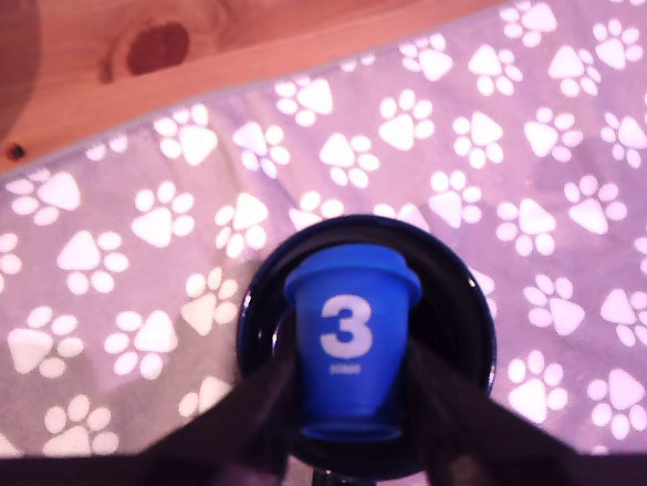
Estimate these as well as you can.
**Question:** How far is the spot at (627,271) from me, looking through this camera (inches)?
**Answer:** Around 10.5 in.

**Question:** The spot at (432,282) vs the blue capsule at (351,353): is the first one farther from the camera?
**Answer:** Yes.

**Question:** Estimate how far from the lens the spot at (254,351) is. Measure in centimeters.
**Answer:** Around 16.1 cm.

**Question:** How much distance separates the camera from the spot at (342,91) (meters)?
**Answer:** Around 0.275 m.

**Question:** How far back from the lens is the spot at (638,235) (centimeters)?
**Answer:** Around 27.1 cm.

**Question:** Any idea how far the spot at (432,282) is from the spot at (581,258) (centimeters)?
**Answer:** Around 13.9 cm.

